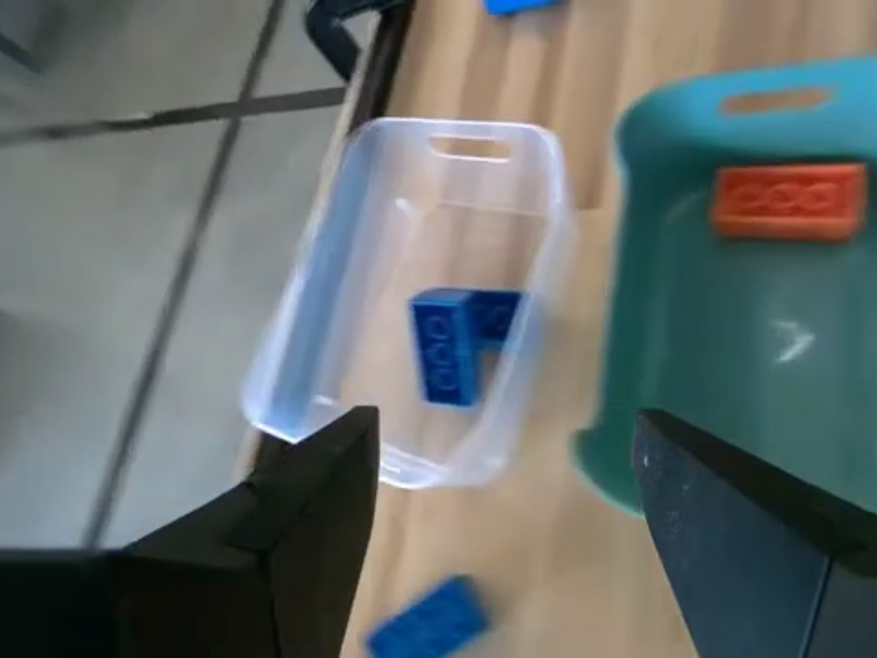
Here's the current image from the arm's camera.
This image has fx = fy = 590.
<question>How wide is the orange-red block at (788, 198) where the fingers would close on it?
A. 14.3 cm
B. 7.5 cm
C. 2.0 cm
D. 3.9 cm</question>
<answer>D</answer>
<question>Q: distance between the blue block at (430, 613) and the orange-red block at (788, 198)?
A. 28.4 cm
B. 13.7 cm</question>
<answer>A</answer>
